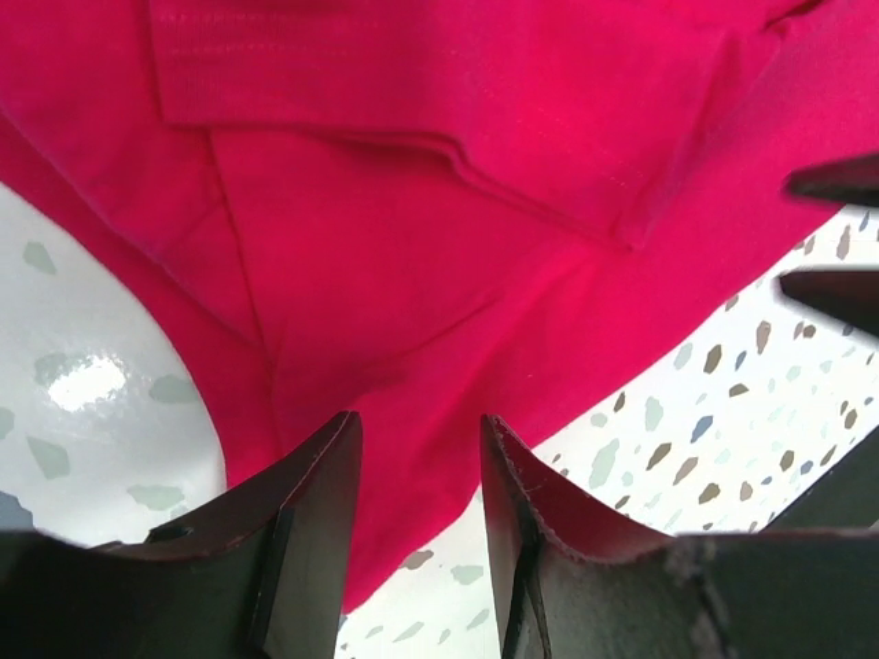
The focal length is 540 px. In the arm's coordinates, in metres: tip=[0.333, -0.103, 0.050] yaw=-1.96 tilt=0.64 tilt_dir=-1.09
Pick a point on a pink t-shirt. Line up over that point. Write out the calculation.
Pink t-shirt: pixel (426, 216)
Where the gripper would land: (380, 378)
Error right in the image ≈ 0.017 m
Error up in the image ≈ 0.051 m
Image right, in the arm's axes = (cos(yaw), sin(yaw)) = (cos(-1.96), sin(-1.96)) = (-0.379, -0.925)
Image up, in the arm's axes = (-sin(yaw), cos(yaw)) = (0.925, -0.379)
Move = error right × image right + error up × image up = 0.017 × (-0.379, -0.925) + 0.051 × (0.925, -0.379) = (0.041, -0.035) m
New position = tip + move = (0.333, -0.103) + (0.041, -0.035) = (0.374, -0.138) m
Distance to move = √(0.041² + (-0.035)²) = 0.054 m
Lined up to begin with (within 0.02 m)? 0.054 ≥ 0.02, so no
